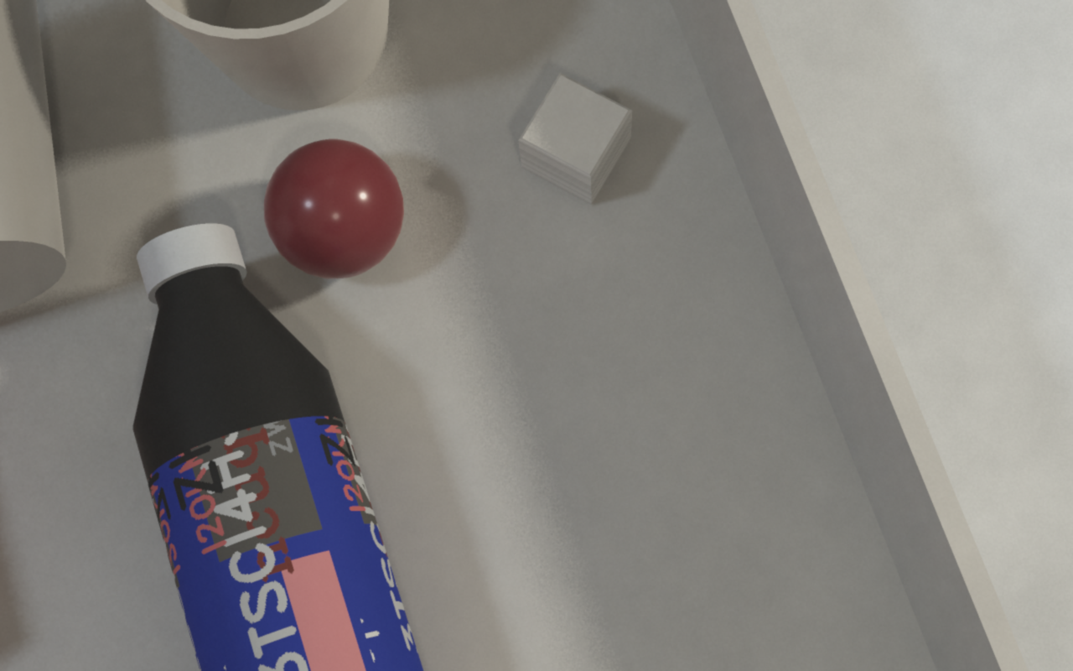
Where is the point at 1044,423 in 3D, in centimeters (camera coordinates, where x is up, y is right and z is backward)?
(-2.7, 15.6, -49.5)

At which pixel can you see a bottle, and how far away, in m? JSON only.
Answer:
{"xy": [256, 478], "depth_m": 0.437}

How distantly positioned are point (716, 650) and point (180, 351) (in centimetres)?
17.9

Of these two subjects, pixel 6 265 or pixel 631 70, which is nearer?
pixel 6 265

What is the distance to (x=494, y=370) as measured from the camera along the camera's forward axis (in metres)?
0.503

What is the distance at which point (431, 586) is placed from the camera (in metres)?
0.486

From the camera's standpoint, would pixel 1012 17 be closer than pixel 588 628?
No

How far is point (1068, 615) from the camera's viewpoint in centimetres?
48.0

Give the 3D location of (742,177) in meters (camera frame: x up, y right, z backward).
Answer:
(0.050, 0.065, -0.513)

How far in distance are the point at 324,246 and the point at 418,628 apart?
0.386ft

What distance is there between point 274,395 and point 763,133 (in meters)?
0.158

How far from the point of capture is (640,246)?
0.511 meters

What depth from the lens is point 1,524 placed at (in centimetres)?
49.6

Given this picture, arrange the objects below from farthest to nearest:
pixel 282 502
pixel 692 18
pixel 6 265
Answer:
1. pixel 692 18
2. pixel 6 265
3. pixel 282 502

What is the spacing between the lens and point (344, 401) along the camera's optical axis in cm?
50.2

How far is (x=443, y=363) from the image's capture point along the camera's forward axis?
504 mm

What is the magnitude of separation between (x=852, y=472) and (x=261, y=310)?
184 mm

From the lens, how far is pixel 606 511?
1.608 ft
